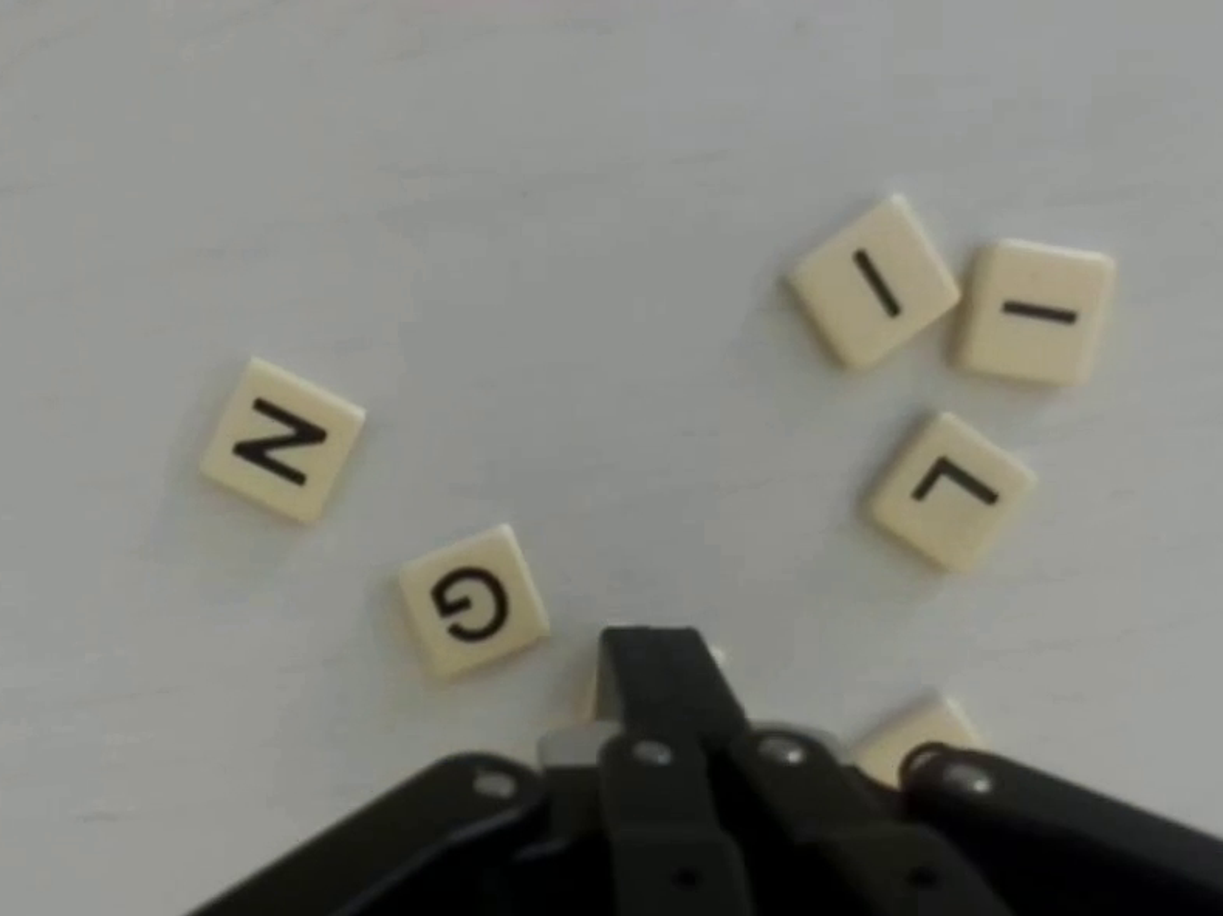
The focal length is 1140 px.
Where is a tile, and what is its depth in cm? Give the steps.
Pixel: (870, 280)
Opposite edges: (816, 325), (933, 245)
Span in the image = √((933 − 816)² + (325 − 245)²) = 142 px
Real span ≈ 1.9 cm
Depth = focal length × real span / span in the image = 1140 × 1.9 / 142 = 15.3 cm
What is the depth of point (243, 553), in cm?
17.1
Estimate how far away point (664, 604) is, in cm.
17.4
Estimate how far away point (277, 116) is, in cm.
15.7
